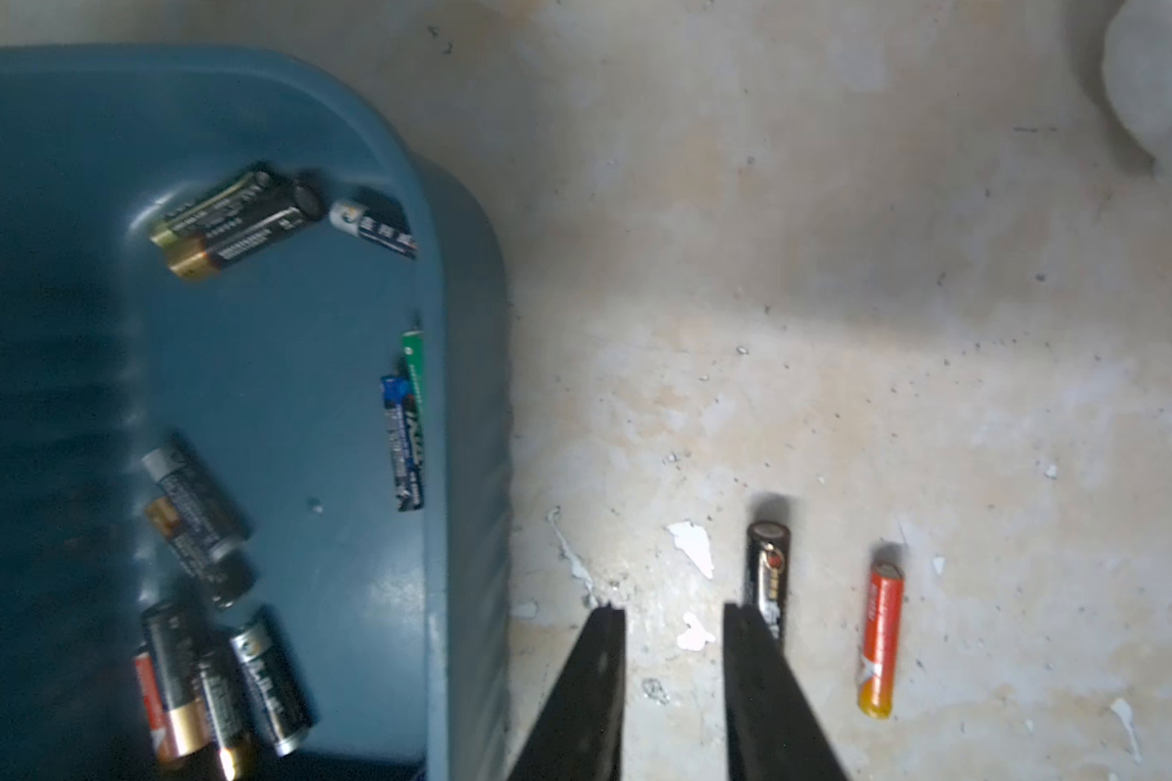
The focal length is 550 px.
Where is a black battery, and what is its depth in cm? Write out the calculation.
Position in the image: (259, 653)
Endpoints: (247, 623), (298, 746)
Apparent size = √((298 − 247)² + (746 − 623)²) = 133 px
True size ≈ 4.4 cm
Depth = focal length × true size ÷ apparent size = 550 × 4.4 ÷ 133 = 18.2 cm
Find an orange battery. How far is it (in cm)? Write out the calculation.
Position in the image: (886, 585)
Endpoints: (873, 717), (888, 564)
Apparent size = √((888 − 873)² + (717 − 564)²) = 154 px
True size ≈ 4.5 cm
Depth = focal length × true size ÷ apparent size = 550 × 4.5 ÷ 154 = 16.1 cm
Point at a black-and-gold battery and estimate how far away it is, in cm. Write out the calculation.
Position in the image: (286, 207)
Endpoints: (168, 267), (315, 192)
Apparent size = √((315 − 168)² + (267 − 192)²) = 165 px
True size ≈ 5.3 cm
Depth = focal length × true size ÷ apparent size = 550 × 5.3 ÷ 165 = 17.7 cm
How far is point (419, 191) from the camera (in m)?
0.115
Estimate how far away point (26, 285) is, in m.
0.165
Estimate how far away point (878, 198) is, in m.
0.169
